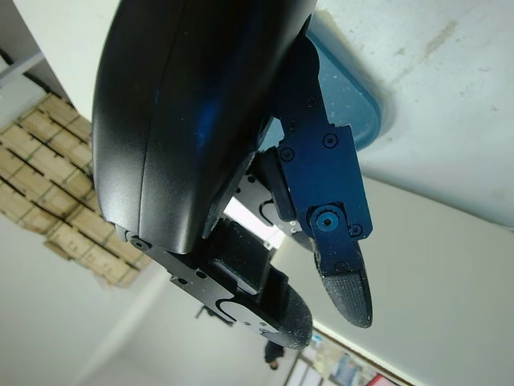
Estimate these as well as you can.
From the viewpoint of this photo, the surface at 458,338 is 19.6 centimetres away.
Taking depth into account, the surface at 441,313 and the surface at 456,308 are 1.4 centimetres apart.
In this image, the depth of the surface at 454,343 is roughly 19.5 centimetres.
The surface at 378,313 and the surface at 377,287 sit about 2.3 centimetres from each other.
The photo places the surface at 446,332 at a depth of 20.1 centimetres.
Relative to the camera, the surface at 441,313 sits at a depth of 21.0 centimetres.
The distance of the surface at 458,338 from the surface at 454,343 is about 0.7 centimetres.
